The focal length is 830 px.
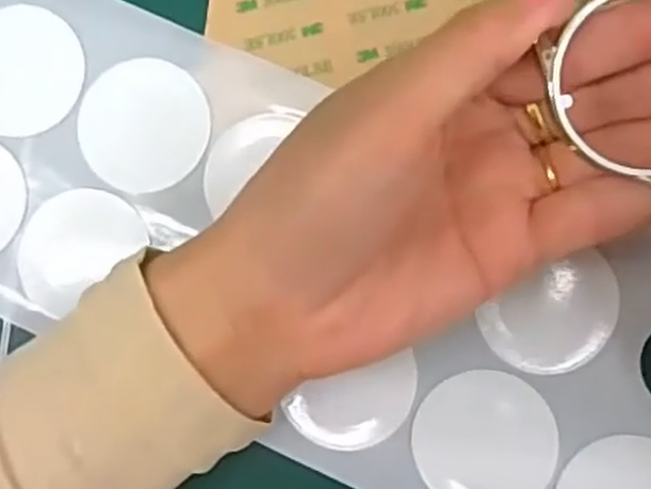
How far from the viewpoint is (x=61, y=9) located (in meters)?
0.28

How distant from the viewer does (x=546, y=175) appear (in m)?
0.21

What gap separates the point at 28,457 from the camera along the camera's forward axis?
8.29 inches

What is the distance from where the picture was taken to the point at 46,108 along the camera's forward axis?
0.28m

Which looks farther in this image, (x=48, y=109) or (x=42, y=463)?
(x=48, y=109)

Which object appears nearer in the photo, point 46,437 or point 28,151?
point 46,437

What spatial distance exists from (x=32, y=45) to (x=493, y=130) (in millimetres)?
159

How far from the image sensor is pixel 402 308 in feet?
0.69

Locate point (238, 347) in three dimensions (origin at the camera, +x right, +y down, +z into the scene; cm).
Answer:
(-2.2, 2.6, 20.9)

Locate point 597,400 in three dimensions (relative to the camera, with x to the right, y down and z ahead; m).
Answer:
(0.082, 0.047, 0.251)

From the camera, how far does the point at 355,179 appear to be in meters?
0.19

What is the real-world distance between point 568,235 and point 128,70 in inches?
5.96

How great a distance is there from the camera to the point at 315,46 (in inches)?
10.56

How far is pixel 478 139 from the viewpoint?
0.21 meters

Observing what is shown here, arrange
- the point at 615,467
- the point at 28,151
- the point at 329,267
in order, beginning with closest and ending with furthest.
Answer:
the point at 329,267 < the point at 615,467 < the point at 28,151

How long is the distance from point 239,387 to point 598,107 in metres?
0.12

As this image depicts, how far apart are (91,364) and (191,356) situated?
0.03m

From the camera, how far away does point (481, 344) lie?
253 millimetres

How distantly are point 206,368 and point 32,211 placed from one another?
3.94 inches

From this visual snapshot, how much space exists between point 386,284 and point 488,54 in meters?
0.06

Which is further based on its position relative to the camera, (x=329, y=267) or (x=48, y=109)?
(x=48, y=109)

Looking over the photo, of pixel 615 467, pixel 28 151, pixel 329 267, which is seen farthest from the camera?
pixel 28 151

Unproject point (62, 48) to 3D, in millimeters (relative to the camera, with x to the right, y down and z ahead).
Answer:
(-88, -65, 276)
